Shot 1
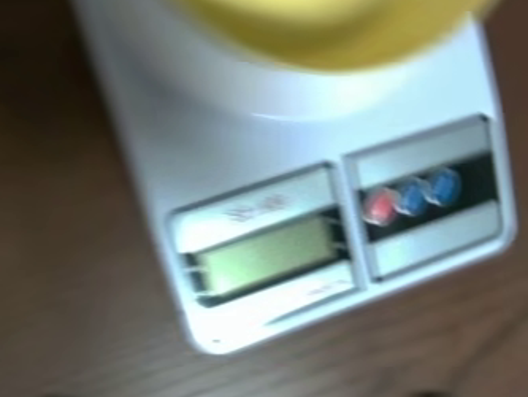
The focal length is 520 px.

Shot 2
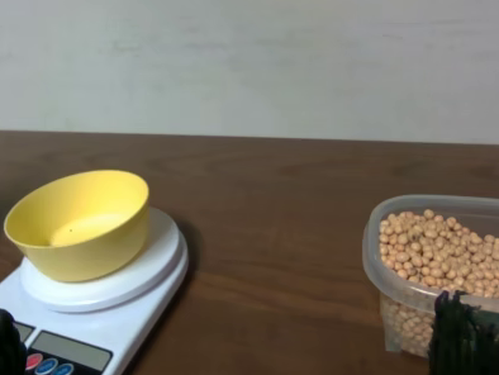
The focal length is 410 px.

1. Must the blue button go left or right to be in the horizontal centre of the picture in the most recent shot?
Right.
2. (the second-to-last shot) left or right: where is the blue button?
Right.
